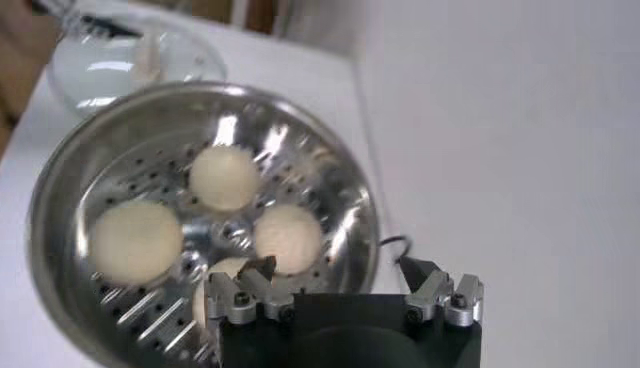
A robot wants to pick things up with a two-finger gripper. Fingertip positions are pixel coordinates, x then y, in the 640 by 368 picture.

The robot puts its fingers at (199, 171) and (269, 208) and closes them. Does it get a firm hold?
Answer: No

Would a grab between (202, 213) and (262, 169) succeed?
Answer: Yes

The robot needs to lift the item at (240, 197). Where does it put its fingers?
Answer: [[183, 174], [265, 188]]

